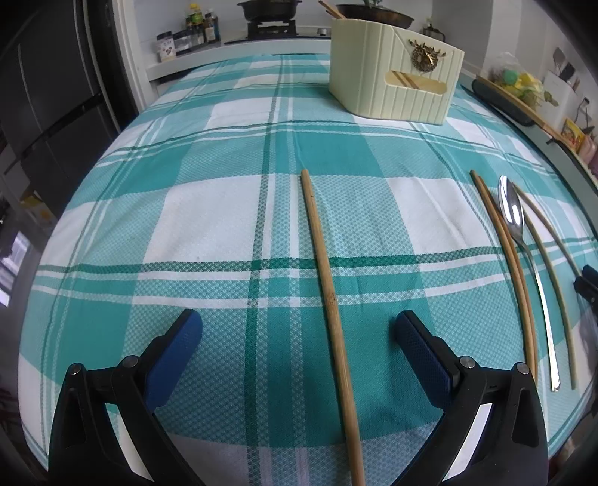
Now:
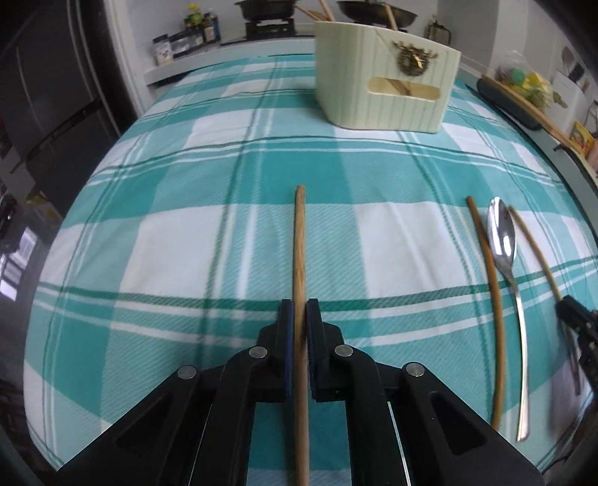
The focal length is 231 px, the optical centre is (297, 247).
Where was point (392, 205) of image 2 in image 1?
[418, 179]
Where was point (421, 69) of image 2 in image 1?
[432, 66]
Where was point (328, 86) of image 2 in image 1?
[346, 78]
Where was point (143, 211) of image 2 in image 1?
[167, 183]
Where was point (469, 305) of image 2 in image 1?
[495, 262]
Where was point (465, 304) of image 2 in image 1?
[492, 261]
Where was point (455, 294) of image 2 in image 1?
[484, 252]
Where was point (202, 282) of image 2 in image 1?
[248, 244]
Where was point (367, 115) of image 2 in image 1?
[383, 105]
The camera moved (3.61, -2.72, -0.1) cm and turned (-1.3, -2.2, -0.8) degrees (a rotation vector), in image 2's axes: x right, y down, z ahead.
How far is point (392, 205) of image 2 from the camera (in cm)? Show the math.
In image 1: (418, 179)
Lens distortion: too large to triangulate
Depth ~ 16.6 cm
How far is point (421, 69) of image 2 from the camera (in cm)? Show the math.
In image 1: (432, 66)
Lens distortion: too large to triangulate
Depth ~ 15.9 cm
